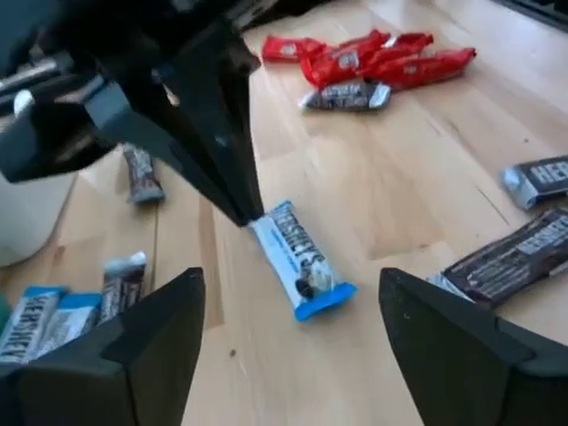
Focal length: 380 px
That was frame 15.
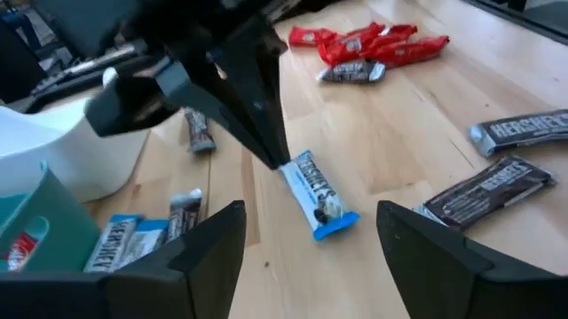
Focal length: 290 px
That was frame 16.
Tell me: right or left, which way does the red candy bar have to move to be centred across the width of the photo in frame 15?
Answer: left
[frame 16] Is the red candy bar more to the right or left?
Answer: right
